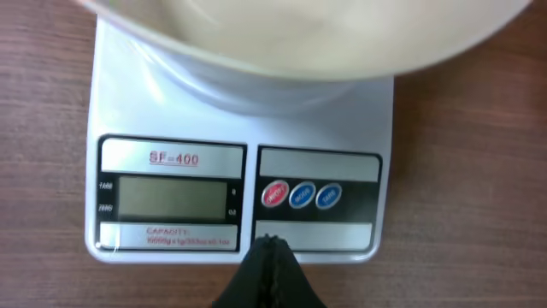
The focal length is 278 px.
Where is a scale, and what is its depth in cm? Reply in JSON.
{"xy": [116, 103], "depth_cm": 12.8}
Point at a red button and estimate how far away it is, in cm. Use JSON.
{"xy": [275, 196], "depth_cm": 14.3}
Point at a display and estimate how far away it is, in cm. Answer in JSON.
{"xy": [175, 197], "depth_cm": 13.4}
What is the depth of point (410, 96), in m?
0.180
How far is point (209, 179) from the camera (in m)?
0.136
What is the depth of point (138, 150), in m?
0.130
